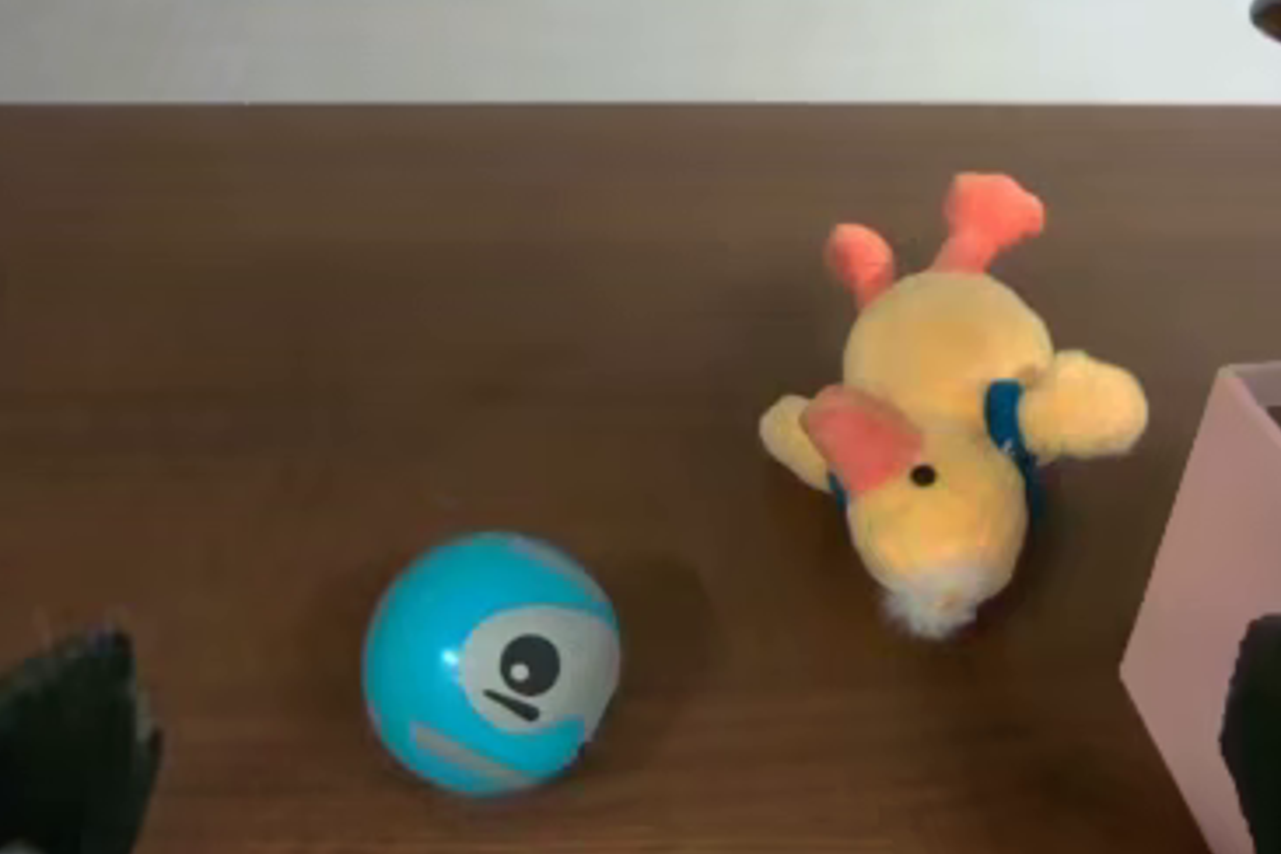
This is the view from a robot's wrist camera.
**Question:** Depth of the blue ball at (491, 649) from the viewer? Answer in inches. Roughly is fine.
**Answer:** Its depth is about 9 in.

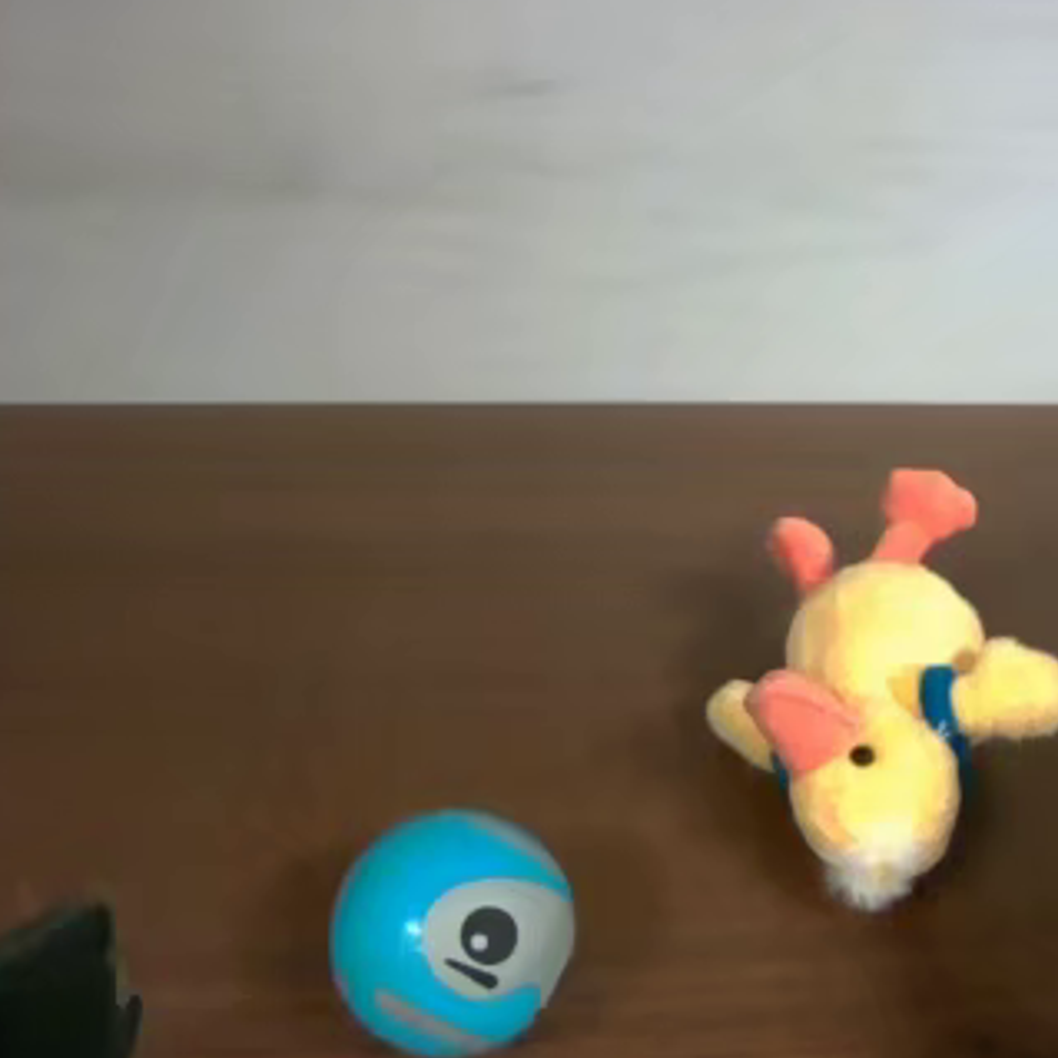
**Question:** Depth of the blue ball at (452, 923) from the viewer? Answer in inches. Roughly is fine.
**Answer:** Its depth is about 9 in.

